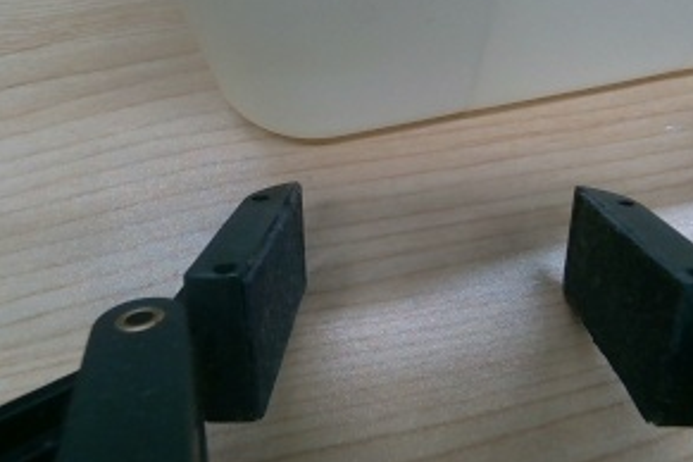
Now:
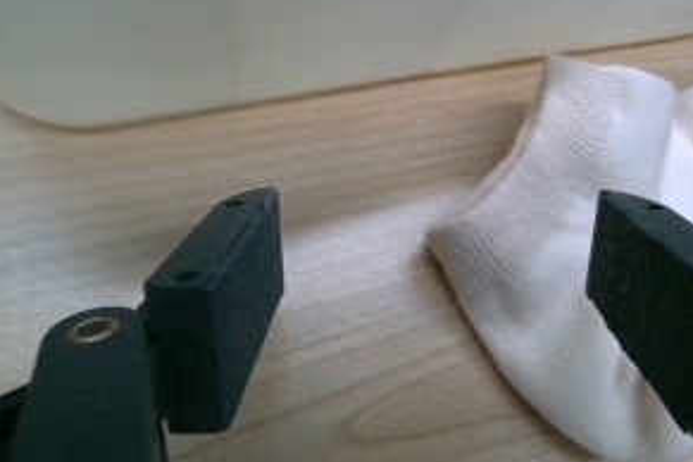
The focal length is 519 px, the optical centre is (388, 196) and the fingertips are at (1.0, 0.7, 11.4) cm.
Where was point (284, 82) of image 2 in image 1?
[523, 86]
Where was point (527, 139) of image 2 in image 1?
out of view
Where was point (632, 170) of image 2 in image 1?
out of view
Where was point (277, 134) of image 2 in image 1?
[509, 145]
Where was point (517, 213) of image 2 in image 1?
out of view
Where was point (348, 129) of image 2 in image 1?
[587, 138]
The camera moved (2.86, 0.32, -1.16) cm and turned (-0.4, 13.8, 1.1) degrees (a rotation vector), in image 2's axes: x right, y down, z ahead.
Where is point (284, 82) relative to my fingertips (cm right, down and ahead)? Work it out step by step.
Match in image 1: (523, 86)
Lens distortion: small
With the camera's turn undone = (523, 86) rotated by (0.4, -13.8, -1.1) degrees = (393, 84)
Parallax in x = 393 - 284 = 109 px
Pixels from centre = 393 - 388 = 5 px
Depth = (focal length · move right - pixels from centre · move ahead) / parallax = (519 · 2.86 - 5 · (-1.16)) / 109 = (1484.34 - (-5.8)) / 109 = 1490.14 / 109 = 13.7 cm
Right of the camera = (x - centre x) · depth / focal length = (284 - 388) · 13.7 / 519 = -2.7 cm
Down from the camera = (y - centre y) · depth / focal length = (82 - 196) · 13.7 / 519 = -3.0 cm
From the fingertips = (right, down, depth) - fingertips = (-2.7, -3.0, 13.7) - (1.0, 0.7, 11.4) = (-3.7, -3.7, 2.3) cm
Between the fingers? no
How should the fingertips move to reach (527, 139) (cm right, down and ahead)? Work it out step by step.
Match in image 1: out of view, so can't triangulate
Depth by eye ≈ 13.1 cm
Right of the camera = (x - centre x) · depth / focal length = (527 - 388) · 13.1 / 519 = 3.5 cm
Down from the camera = (y - centre y) · depth / focal length = (139 - 196) · 13.1 / 519 = -1.4 cm
From the fingertips = (right, down, depth) - fingertips = (3.5, -1.4, 13.1) - (1.0, 0.7, 11.4) = (2.5, -2.1, 1.7) cm
Between the fingers? no
